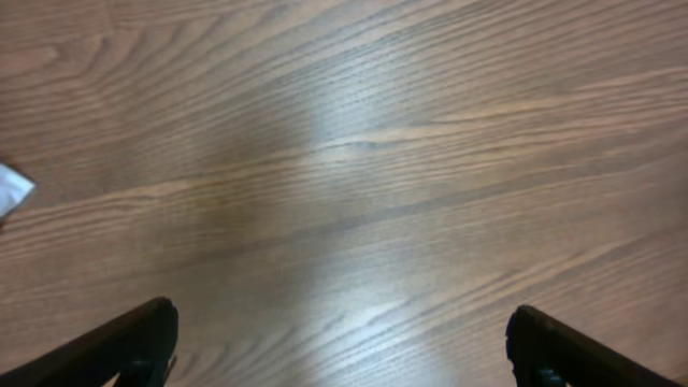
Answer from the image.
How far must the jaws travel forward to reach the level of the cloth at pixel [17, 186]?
18cm
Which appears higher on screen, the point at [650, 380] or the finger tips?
the finger tips
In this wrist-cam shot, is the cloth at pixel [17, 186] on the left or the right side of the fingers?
left
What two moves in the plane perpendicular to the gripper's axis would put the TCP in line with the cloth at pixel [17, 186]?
26cm left, 4cm down
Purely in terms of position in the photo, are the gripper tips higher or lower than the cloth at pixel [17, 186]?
lower
